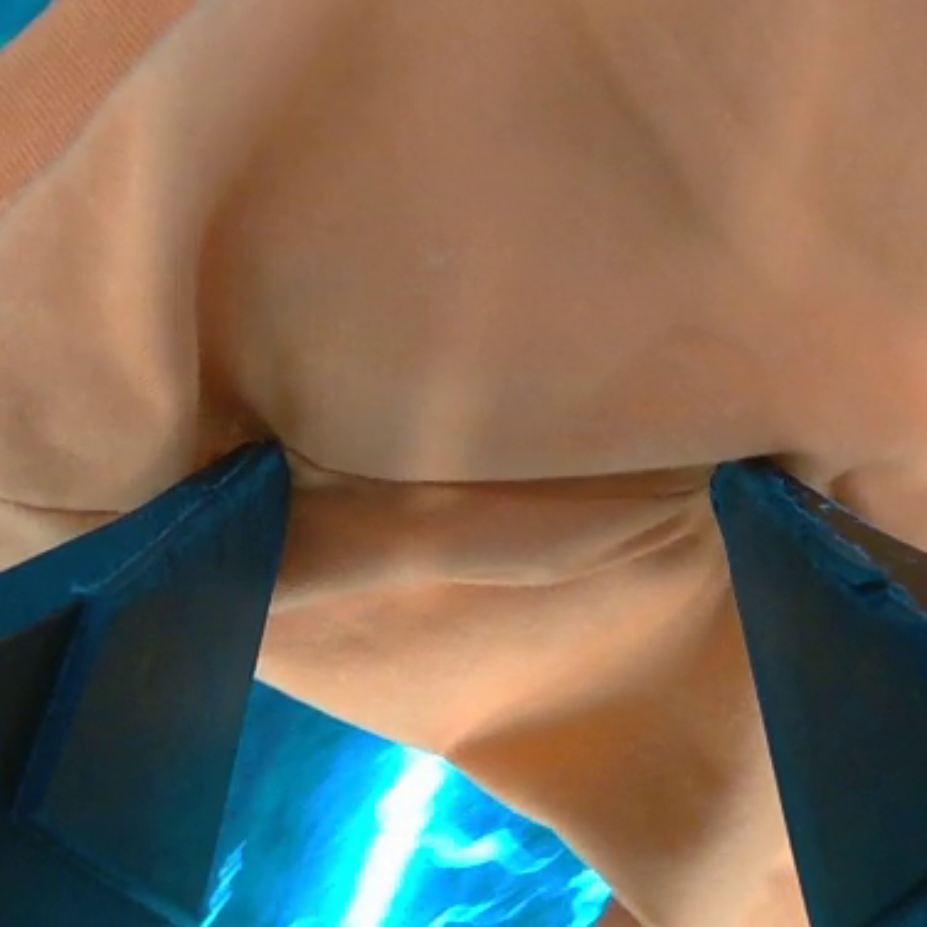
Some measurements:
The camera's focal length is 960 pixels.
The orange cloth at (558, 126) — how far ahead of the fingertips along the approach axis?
2.1 centimetres
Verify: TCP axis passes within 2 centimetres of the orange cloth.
No
